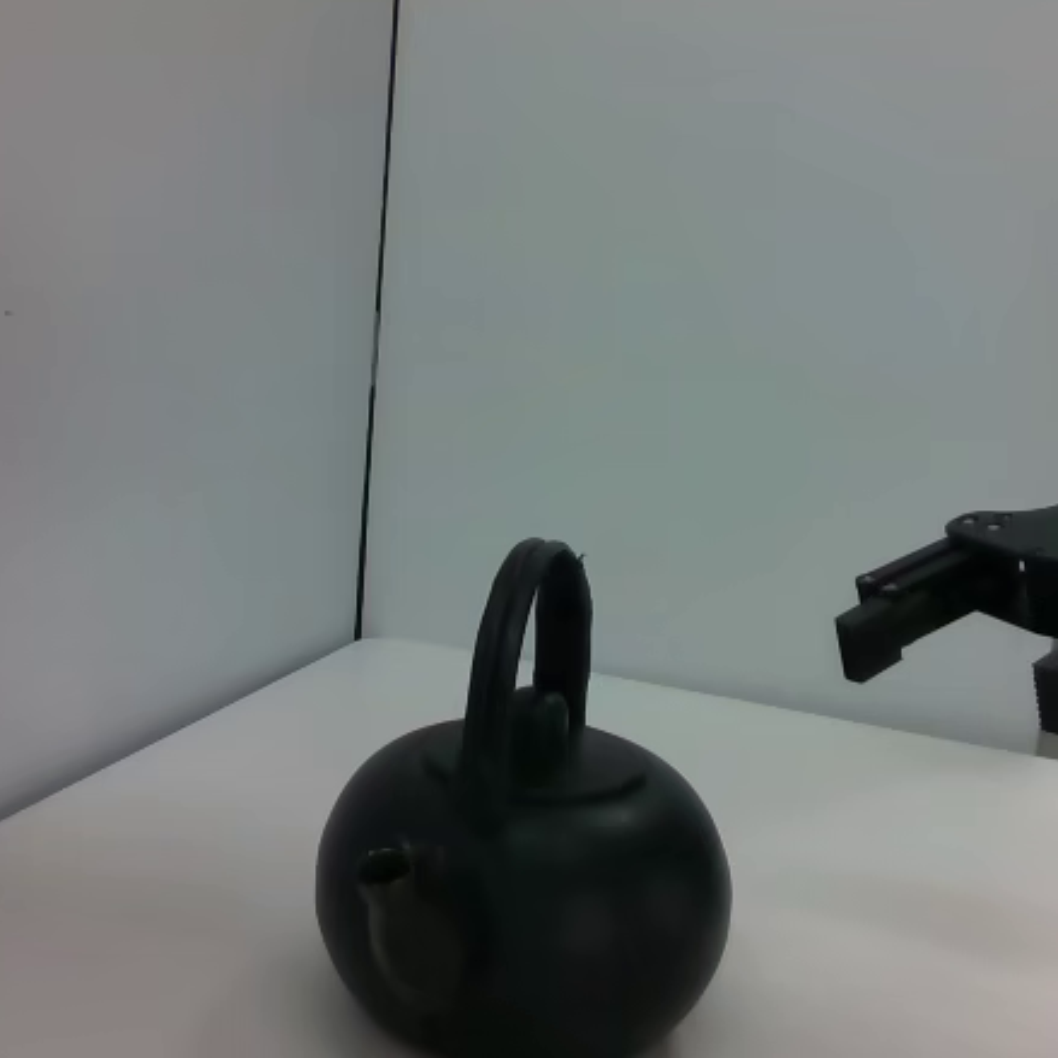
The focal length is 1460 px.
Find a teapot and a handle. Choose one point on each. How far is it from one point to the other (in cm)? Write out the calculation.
Teapot: at (524, 876), depth ~ 43.1 cm
Handle: at (541, 569), depth ~ 46.2 cm
Difference across the image ~ 8.8 cm
Depth difference = 46.2 - 43.1 = 3.1 cm
Straight-line distance = sqrt(difference across the image**2 + depth difference**2) = sqrt(8.8**2 + 3.1**2) = 9.3 cm
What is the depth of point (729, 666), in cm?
83.8
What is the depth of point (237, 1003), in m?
0.485
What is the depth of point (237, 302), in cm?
73.0
